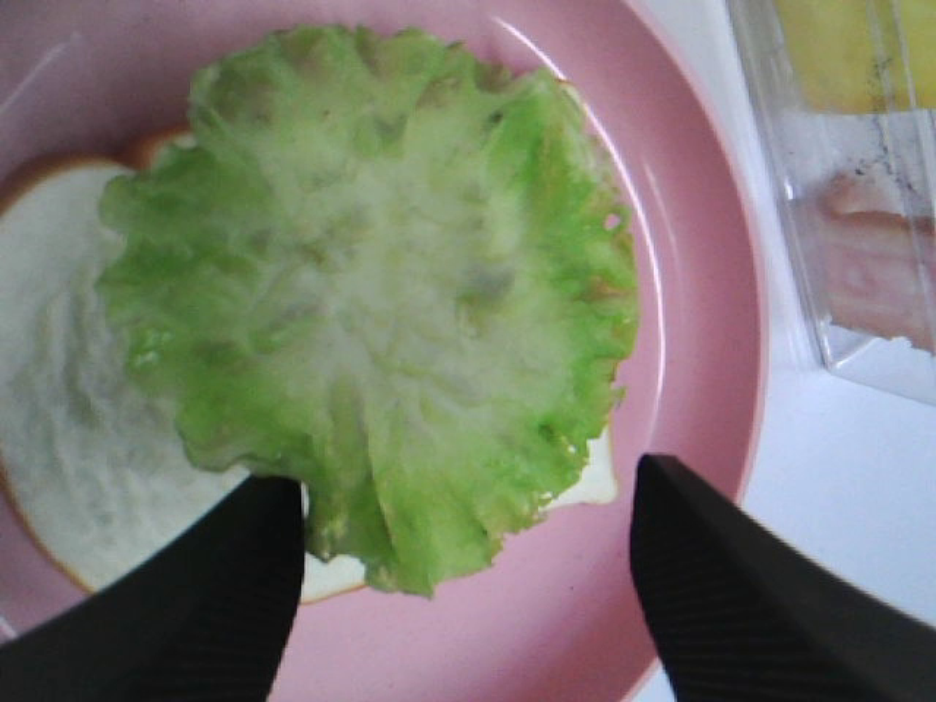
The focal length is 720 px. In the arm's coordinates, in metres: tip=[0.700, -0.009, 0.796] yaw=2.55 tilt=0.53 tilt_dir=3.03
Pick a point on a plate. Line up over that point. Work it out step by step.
Plate: at (544, 625)
Going straight down, the gripper lands at: (390, 453)
Gap right in the picture: about 0.053 m
Gap up in the picture: about -0.062 m
Picture right, in the arm's axes = (cos(yaw), sin(yaw)) = (cos(2.55), sin(2.55)) = (-0.830, 0.558)
Picture up, in the arm's axes = (-sin(yaw), cos(yaw)) = (-0.558, -0.830)
Move = gap right * picture right + gap up * picture up = 0.053 * (-0.830, 0.558) + (-0.062) * (-0.558, -0.830) = (-0.009, 0.081) m
Target = tip + move = (0.700, -0.009) + (-0.009, 0.081) = (0.691, 0.072) m
Length of the move = sqrt((-0.009)^2 + 0.081^2) = 0.081 m
Lined up already (within 0.02 m)? 0.081 >= 0.02, so no
